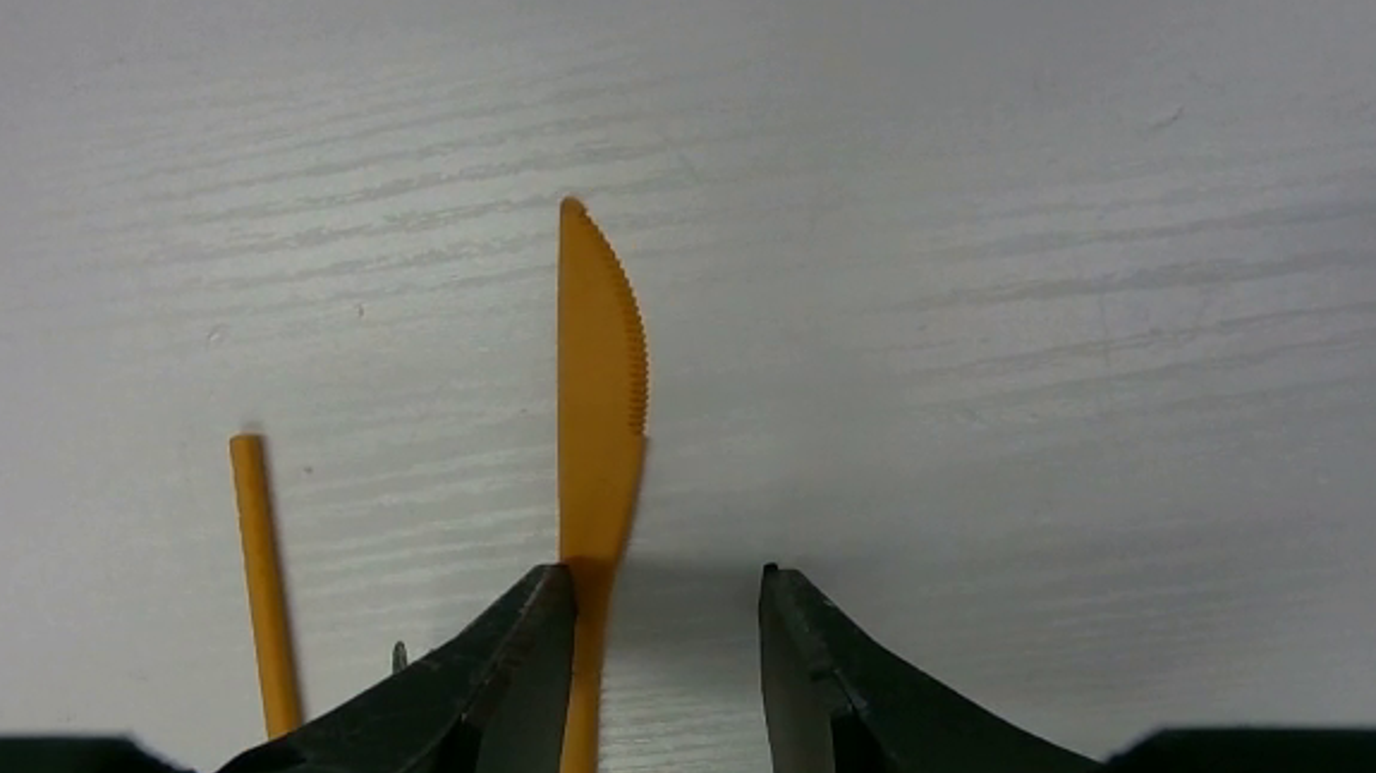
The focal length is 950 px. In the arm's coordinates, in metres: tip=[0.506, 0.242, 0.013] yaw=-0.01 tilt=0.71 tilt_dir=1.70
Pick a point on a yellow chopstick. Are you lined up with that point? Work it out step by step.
Yellow chopstick: at (247, 448)
Where the gripper would land, going straight down: (664, 581)
Error right in the image ≈ -0.069 m
Error up in the image ≈ 0.021 m
Image right, in the arm's axes = (cos(yaw), sin(yaw)) = (cos(-0.01), sin(-0.01)) = (1.000, -0.010)
Image up, in the arm's axes = (-sin(yaw), cos(yaw)) = (0.010, 1.000)
Move = error right · image right + error up · image up = -0.069 · (1.000, -0.010) + 0.021 · (0.010, 1.000) = (-0.069, 0.022) m
Target = tip + move = (0.506, 0.242) + (-0.069, 0.022) = (0.437, 0.264) m
Length of the move = √((-0.069)² + 0.022²) = 0.072 m
Lined up (within 0.02 m)? 0.072 ≥ 0.02, so no
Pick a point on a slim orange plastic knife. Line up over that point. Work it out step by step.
Slim orange plastic knife: at (604, 350)
Where the gripper would land, going straight down: (664, 581)
Error right in the image ≈ -0.008 m
Error up in the image ≈ 0.037 m
Image right, in the arm's axes = (cos(yaw), sin(yaw)) = (cos(-0.01), sin(-0.01)) = (1.000, -0.010)
Image up, in the arm's axes = (-sin(yaw), cos(yaw)) = (0.010, 1.000)
Move = error right · image right + error up · image up = -0.008 · (1.000, -0.010) + 0.037 · (0.010, 1.000) = (-0.008, 0.037) m
Target = tip + move = (0.506, 0.242) + (-0.008, 0.037) = (0.498, 0.279) m
Length of the move = √((-0.008)² + 0.037²) = 0.038 m
Already lined up (within 0.02 m)? 0.038 ≥ 0.02, so no
